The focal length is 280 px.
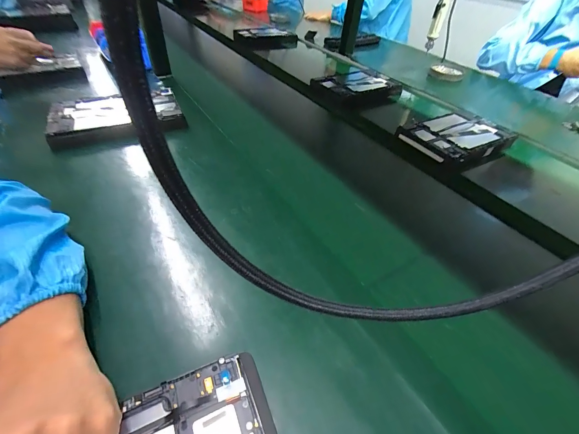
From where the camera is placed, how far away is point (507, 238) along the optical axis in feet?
1.456

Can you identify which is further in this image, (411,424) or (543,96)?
(543,96)

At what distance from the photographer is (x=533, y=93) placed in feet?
3.075

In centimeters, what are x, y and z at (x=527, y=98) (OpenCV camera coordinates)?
(82.2, -40.9, 95.5)

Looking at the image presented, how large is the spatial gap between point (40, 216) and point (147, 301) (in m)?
0.144

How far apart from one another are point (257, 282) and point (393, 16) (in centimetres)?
172.1

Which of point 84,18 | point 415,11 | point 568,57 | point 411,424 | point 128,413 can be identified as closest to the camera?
point 128,413

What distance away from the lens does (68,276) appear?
26.6cm

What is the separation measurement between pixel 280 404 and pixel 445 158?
52.8 centimetres

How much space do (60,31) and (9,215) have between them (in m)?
1.081

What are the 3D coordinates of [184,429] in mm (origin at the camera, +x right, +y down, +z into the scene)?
(-81, 164, 214)

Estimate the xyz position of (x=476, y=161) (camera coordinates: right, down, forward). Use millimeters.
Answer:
(407, -121, 602)

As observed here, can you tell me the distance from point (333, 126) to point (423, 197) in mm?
537

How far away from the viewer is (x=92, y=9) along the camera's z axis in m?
1.166

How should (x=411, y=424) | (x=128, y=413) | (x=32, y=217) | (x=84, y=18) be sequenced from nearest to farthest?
(x=128, y=413) < (x=411, y=424) < (x=32, y=217) < (x=84, y=18)

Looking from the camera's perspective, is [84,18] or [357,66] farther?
[84,18]

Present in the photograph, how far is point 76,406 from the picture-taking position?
168 millimetres

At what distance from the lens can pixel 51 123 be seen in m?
0.513

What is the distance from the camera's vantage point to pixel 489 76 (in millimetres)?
980

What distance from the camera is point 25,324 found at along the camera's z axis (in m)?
0.223

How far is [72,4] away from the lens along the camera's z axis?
1194 millimetres

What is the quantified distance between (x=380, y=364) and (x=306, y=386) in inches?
3.09

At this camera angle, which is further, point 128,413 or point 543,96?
point 543,96
